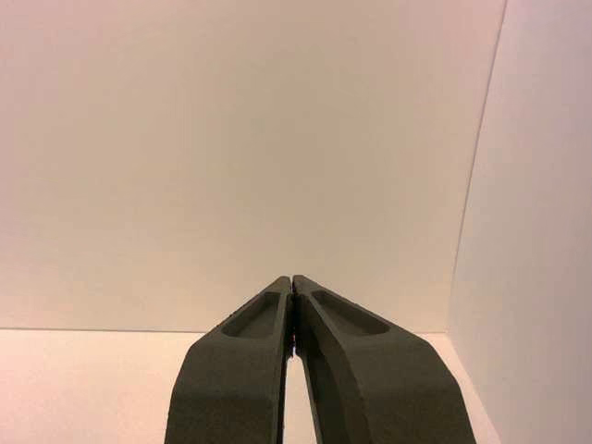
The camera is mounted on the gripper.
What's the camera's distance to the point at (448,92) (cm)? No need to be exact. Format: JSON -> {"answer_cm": 51}
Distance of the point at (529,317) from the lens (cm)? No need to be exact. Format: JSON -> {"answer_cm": 46}
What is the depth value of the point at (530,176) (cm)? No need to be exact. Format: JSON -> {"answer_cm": 45}
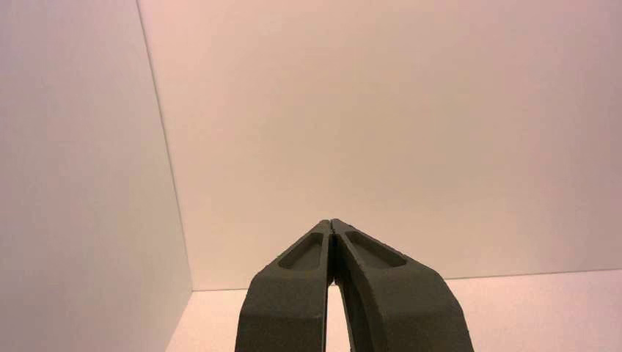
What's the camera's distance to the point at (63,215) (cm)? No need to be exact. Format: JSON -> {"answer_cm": 35}
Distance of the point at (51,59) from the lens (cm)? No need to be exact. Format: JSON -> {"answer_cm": 34}
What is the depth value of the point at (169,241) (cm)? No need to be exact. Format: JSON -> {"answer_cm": 57}
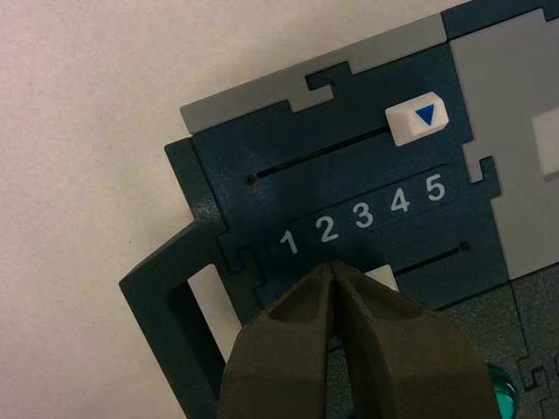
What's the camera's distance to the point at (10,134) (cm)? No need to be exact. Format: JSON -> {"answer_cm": 22}
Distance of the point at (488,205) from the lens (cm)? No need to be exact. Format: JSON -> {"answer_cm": 14}
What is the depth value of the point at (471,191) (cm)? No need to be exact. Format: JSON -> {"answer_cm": 14}
